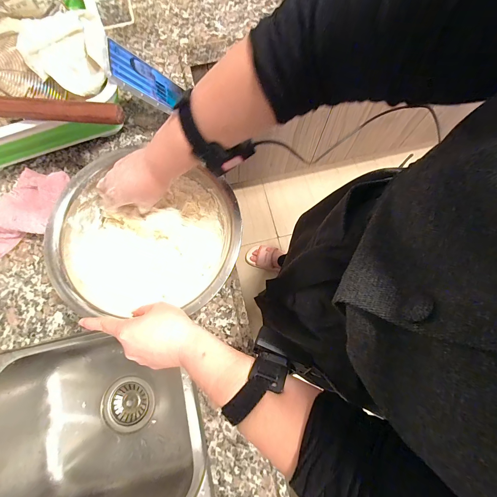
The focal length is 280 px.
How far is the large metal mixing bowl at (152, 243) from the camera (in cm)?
44.6
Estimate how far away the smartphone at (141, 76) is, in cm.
47.1
